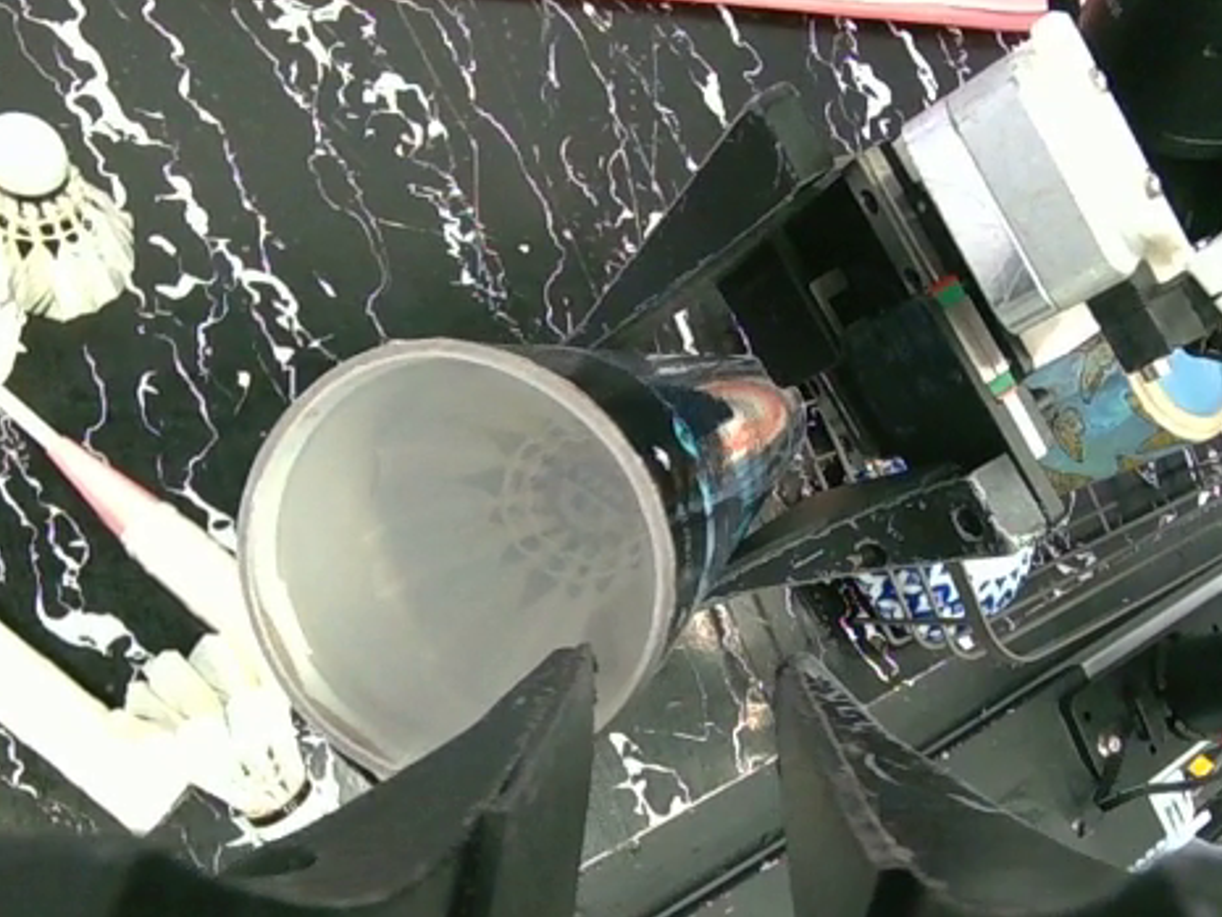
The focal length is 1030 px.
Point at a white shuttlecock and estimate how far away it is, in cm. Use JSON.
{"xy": [69, 235], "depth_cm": 39.2}
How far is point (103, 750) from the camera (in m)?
0.369
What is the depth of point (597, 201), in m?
0.549
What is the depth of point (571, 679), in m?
0.126
